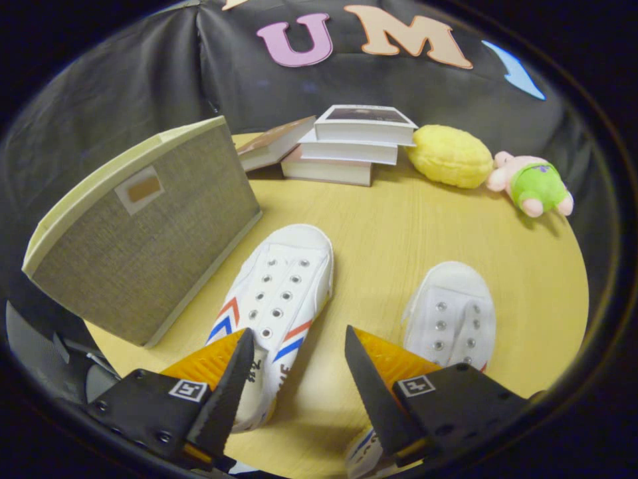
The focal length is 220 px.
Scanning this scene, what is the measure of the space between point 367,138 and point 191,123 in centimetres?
89.4

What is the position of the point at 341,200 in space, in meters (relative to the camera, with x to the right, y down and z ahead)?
(0.035, -0.067, 0.321)

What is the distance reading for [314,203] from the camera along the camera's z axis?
0.32 meters

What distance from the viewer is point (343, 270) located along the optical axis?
230 millimetres

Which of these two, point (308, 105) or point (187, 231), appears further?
point (308, 105)

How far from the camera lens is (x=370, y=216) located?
0.946ft

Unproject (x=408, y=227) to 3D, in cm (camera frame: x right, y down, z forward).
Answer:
(11.6, -1.8, 26.5)

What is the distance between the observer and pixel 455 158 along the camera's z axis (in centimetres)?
28.2

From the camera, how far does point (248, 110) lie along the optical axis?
30.91 inches

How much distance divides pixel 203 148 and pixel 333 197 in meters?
0.20

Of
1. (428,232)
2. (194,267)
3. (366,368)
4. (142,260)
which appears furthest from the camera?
(428,232)

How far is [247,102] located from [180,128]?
2.498ft

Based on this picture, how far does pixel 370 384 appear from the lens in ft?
0.27

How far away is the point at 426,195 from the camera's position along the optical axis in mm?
312

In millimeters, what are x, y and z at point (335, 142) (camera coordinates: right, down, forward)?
(29, -181, 321)

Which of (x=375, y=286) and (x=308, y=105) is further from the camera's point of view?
(x=308, y=105)

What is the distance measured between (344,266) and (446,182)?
0.865ft

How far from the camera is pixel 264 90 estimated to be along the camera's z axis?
0.69 m

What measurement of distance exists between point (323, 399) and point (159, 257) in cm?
21.5

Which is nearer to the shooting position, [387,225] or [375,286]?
[375,286]

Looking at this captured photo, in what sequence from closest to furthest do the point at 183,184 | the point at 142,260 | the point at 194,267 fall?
1. the point at 142,260
2. the point at 183,184
3. the point at 194,267

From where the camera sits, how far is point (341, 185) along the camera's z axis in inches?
13.90

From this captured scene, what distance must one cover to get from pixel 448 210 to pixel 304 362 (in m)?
0.30
